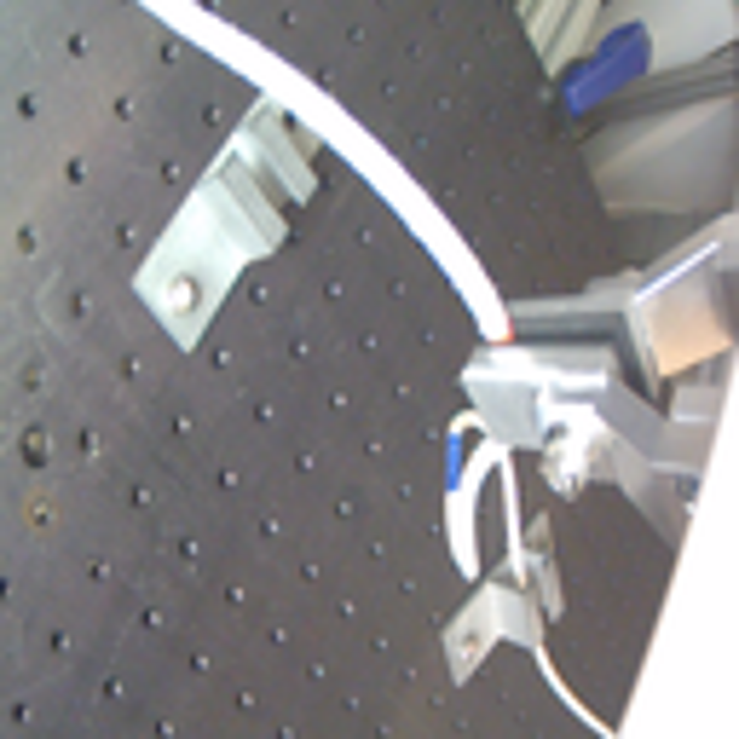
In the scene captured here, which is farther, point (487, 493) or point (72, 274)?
point (487, 493)

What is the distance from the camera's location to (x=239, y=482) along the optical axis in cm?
22.4

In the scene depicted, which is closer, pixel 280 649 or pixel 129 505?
pixel 129 505

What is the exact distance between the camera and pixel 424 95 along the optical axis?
278 millimetres

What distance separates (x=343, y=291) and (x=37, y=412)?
127 mm

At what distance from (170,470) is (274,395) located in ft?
0.15

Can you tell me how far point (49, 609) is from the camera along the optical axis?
18.1 cm

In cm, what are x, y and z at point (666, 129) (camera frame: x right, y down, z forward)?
(60.4, -35.7, 108.1)

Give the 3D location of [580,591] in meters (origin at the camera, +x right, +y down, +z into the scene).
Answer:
(0.139, 0.108, 0.364)

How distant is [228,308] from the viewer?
221 millimetres

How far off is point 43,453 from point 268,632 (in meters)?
0.10

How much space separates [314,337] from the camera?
24.3 cm

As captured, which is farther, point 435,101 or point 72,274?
point 435,101

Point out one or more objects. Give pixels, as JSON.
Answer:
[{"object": "cable", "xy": [383, 164]}]

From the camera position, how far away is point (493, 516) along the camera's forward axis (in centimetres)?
31.0

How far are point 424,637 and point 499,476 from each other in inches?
2.99

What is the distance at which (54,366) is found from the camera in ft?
0.60

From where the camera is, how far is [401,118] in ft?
0.89
